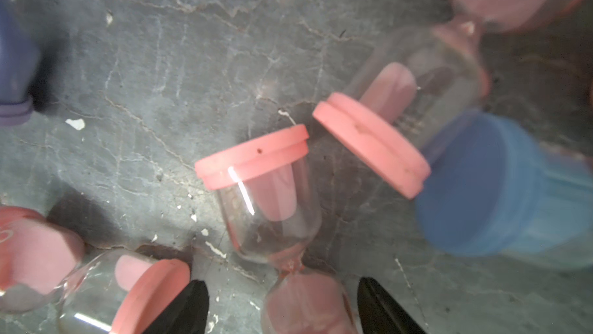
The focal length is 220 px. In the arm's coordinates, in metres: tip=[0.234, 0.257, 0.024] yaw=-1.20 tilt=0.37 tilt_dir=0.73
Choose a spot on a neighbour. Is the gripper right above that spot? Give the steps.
Neighbour: pixel (145, 306)
Going straight down, the gripper lands at: (288, 267)
Error right in the image ≈ -0.053 m
Error up in the image ≈ -0.001 m
Image right, in the arm's axes = (cos(yaw), sin(yaw)) = (cos(-1.20), sin(-1.20)) = (0.362, -0.932)
Image up, in the arm's axes = (-sin(yaw), cos(yaw)) = (0.932, 0.362)
Move = error right × image right + error up × image up = -0.053 × (0.362, -0.932) + (-0.001) × (0.932, 0.362) = (-0.020, 0.049) m
New position = tip + move = (0.234, 0.257) + (-0.020, 0.049) = (0.214, 0.306) m
Distance to move = √((-0.020)² + 0.049²) = 0.053 m
Lined up (within 0.02 m)? 0.053 ≥ 0.02, so no
